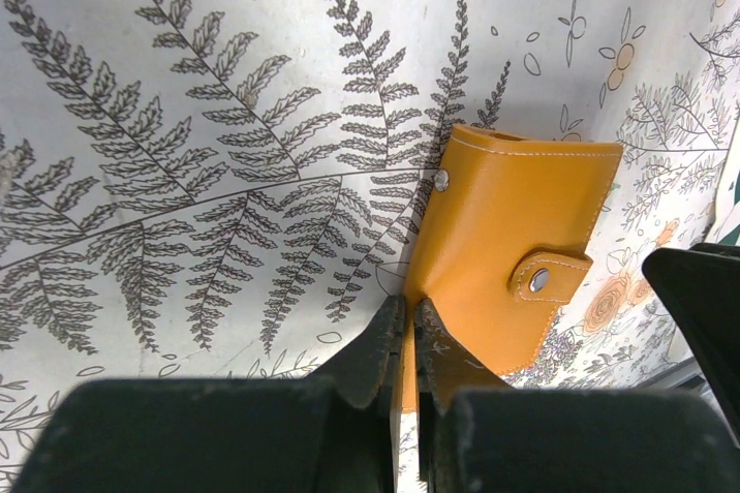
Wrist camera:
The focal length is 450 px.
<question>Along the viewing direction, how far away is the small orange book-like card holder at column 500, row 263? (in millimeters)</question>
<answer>152</answer>
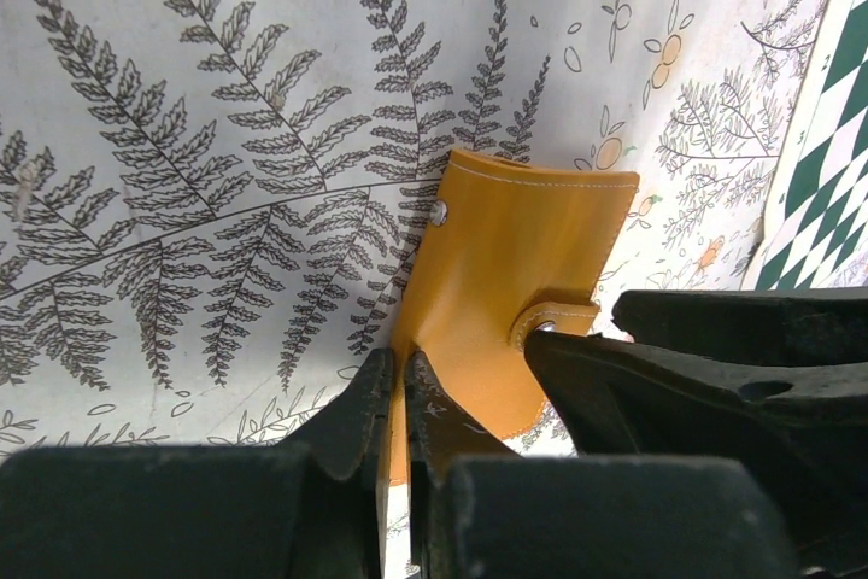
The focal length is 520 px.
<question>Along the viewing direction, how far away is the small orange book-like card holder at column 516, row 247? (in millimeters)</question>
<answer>142</answer>
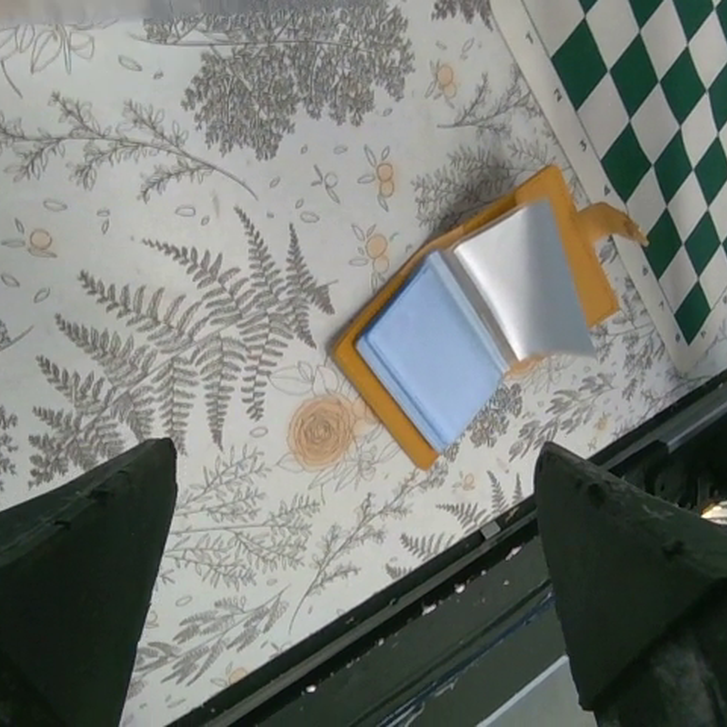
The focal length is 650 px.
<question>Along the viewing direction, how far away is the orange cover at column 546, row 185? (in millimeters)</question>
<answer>340</answer>
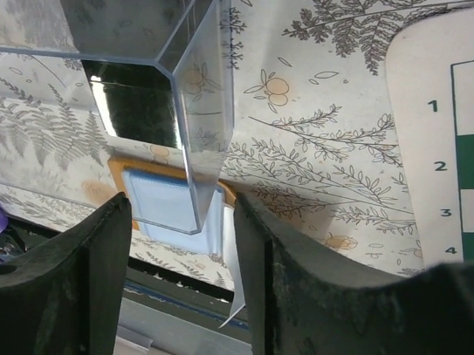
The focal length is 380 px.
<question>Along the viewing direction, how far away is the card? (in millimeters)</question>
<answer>132</answer>
